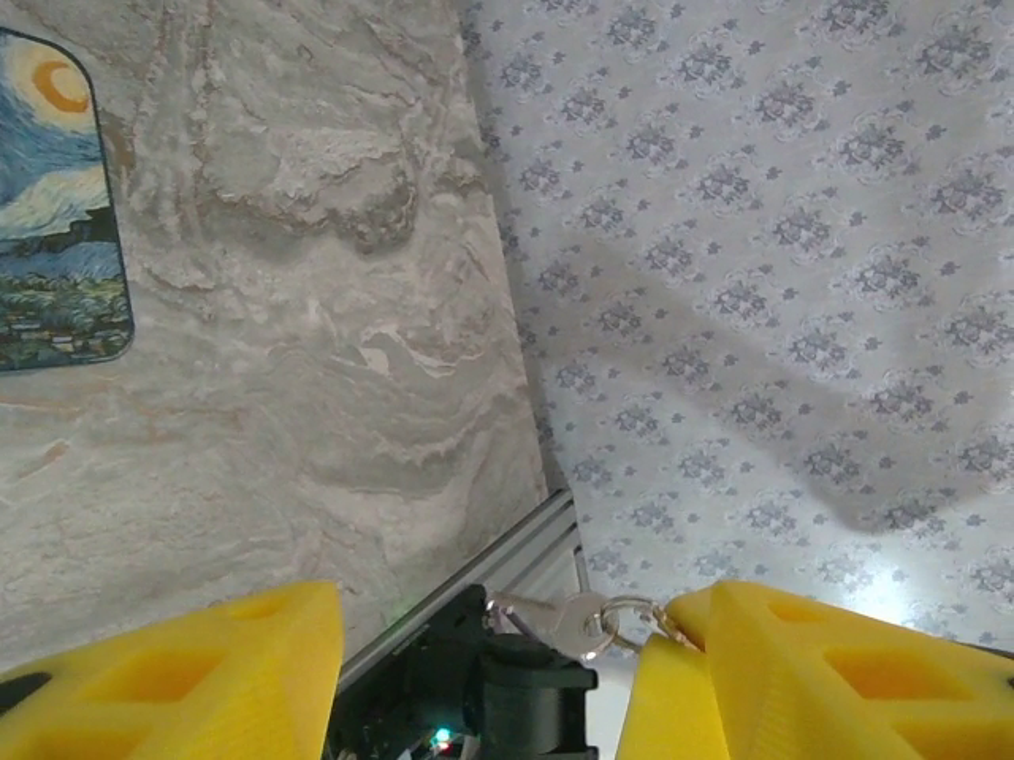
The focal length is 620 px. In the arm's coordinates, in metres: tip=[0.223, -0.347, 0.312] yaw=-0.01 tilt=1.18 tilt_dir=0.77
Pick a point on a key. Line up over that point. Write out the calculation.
Key: at (579, 623)
Spot straight below the gripper: left of the picture
Gap right in the picture ~ 0.359 m
Gap up in the picture ~ -0.045 m
Picture right, in the arm's axes = (cos(yaw), sin(yaw)) = (cos(-0.01), sin(-0.01)) = (1.000, -0.010)
Picture up, in the arm's axes = (-sin(yaw), cos(yaw)) = (0.010, 1.000)
Move = gap right * picture right + gap up * picture up = 0.359 * (1.000, -0.010) + (-0.045) * (0.010, 1.000) = (0.359, -0.049) m
Target = tip + move = (0.223, -0.347) + (0.359, -0.049) = (0.582, -0.396) m
Distance to move = sqrt(0.359**2 + (-0.049)**2) = 0.362 m
Already lined up (within 0.02 m)? 0.362 >= 0.02, so no
